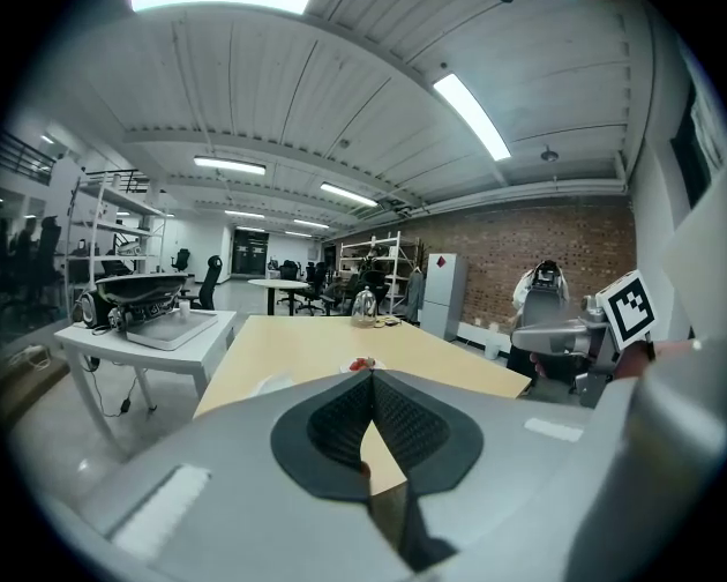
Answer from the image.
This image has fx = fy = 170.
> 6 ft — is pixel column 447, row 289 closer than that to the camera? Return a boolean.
False
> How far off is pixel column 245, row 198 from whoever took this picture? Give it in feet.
About 12.8 ft
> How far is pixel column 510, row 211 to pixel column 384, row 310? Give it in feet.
About 10.6 ft
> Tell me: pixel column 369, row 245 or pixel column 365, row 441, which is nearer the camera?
Pixel column 365, row 441
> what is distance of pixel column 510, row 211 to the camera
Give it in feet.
About 7.2 ft
